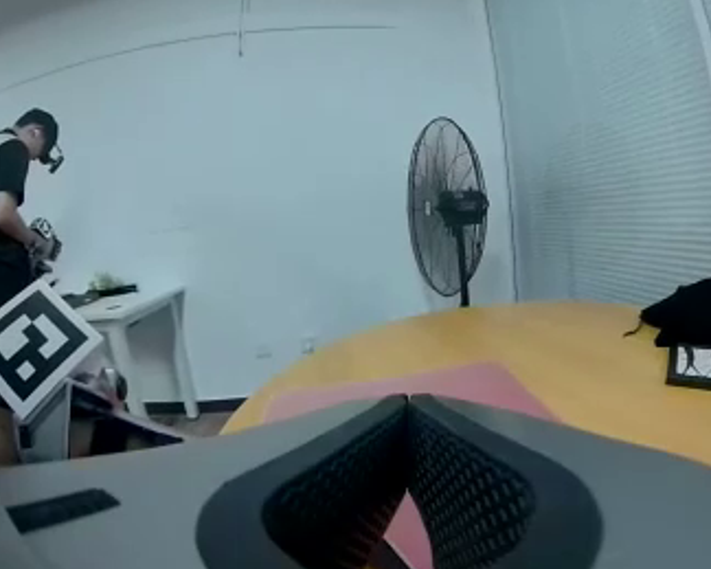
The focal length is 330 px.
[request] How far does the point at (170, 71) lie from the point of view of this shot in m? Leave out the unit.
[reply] 1.50
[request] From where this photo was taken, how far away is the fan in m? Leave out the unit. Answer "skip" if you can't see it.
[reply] 1.32
